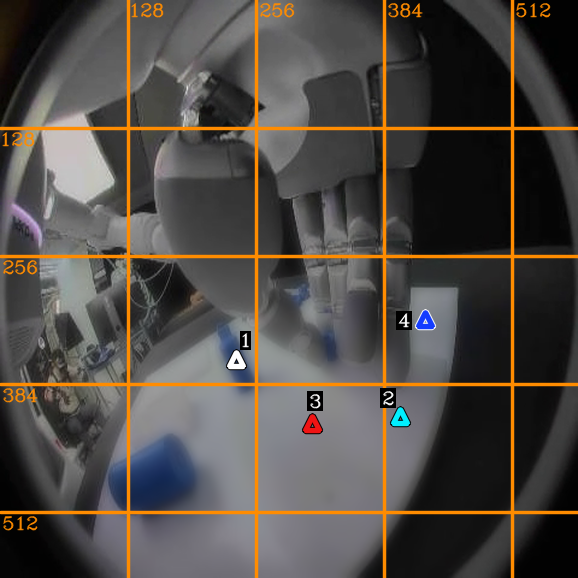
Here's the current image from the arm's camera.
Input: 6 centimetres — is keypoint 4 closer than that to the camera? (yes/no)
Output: No
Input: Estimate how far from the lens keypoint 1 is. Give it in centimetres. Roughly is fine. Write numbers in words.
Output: Twelve centimetres
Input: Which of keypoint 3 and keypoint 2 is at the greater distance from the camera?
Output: Keypoint 3
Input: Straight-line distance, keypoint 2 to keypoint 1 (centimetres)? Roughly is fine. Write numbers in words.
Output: Twelve centimetres
